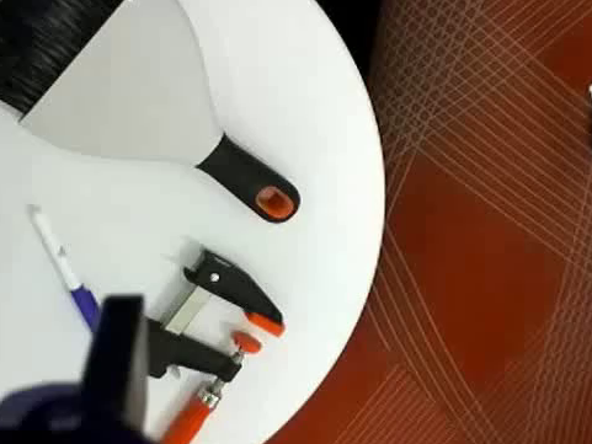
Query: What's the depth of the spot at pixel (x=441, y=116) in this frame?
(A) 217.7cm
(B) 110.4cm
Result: (B) 110.4cm
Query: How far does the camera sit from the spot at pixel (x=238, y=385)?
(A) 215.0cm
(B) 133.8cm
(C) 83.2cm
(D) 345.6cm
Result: (C) 83.2cm
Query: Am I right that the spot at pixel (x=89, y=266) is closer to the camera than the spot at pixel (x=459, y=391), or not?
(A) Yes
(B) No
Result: (A) Yes
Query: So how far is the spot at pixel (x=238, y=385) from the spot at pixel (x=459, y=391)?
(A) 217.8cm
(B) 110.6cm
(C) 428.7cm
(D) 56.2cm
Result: (D) 56.2cm
